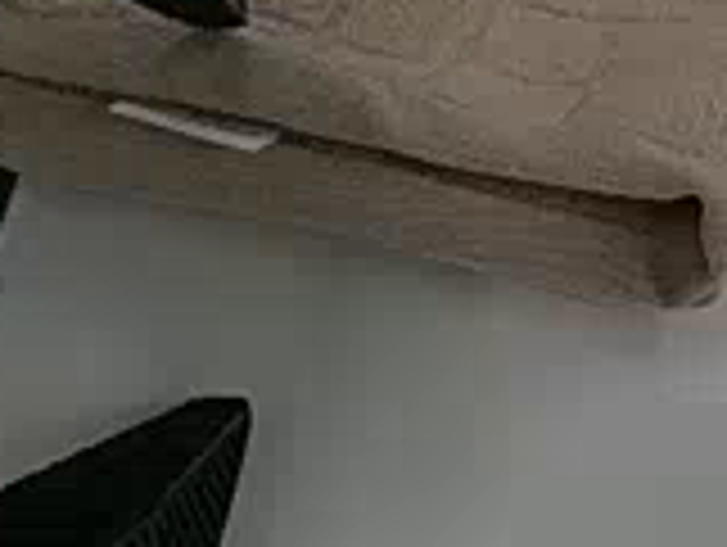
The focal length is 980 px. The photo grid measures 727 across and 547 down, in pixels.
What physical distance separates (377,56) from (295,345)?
64 millimetres

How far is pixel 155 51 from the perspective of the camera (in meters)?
0.21

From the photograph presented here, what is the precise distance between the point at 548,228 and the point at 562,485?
54mm

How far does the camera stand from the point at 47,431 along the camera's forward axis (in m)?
0.20

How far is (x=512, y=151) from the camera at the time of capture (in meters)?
0.20

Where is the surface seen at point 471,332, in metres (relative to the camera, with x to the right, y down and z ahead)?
(0.024, 0.013, 0.217)

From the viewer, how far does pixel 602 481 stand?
0.675 ft

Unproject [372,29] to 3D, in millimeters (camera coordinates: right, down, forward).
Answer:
(2, -54, 222)

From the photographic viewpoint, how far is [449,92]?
20.7 cm

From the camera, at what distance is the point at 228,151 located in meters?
0.21

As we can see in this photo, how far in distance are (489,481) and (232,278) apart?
0.222ft

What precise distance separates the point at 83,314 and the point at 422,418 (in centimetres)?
6.8

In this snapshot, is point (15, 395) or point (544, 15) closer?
point (15, 395)

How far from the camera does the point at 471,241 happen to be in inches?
8.19

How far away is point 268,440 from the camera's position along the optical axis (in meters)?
0.20

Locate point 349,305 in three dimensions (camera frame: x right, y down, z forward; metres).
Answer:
(-0.002, 0.007, 0.216)

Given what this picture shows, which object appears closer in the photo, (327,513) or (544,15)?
(327,513)

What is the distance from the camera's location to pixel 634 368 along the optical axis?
21.7cm

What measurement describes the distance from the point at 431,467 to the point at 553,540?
0.095 feet

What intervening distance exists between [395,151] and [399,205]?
11 millimetres
